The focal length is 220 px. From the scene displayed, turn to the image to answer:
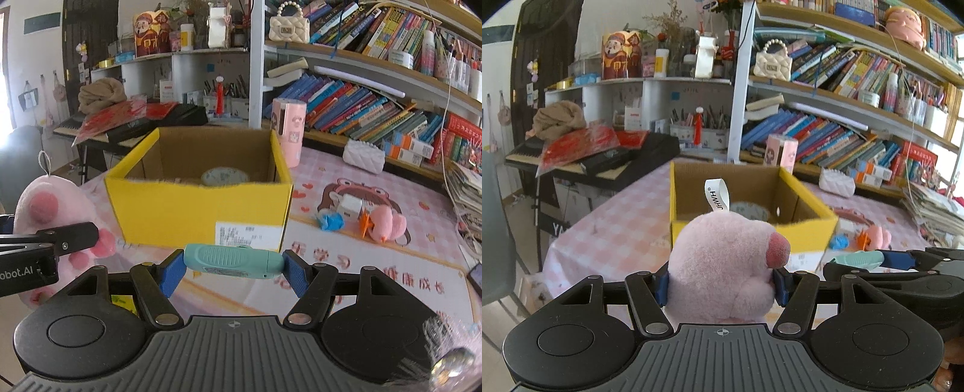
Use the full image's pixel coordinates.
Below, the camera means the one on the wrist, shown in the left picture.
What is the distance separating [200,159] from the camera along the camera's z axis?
0.456m

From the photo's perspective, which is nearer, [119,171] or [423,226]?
[119,171]

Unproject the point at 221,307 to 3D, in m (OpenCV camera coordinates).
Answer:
(-0.013, 0.125, 0.243)

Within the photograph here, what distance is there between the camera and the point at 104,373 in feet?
0.105

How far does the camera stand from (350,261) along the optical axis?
296mm

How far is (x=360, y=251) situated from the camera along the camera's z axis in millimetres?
311

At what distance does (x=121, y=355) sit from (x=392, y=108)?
80.1 centimetres

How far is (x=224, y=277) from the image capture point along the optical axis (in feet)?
0.910

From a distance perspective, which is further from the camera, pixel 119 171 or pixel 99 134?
pixel 99 134

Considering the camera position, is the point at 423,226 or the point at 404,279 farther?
the point at 423,226

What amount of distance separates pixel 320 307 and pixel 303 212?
0.347 meters

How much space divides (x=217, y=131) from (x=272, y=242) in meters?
0.241

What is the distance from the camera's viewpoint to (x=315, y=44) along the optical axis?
0.528 metres

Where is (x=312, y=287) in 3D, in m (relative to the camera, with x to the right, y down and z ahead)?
(0.028, 0.031, 0.074)

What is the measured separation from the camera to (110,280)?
7.8cm

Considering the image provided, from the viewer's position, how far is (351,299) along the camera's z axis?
0.793 feet

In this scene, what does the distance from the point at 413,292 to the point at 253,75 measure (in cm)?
69.1
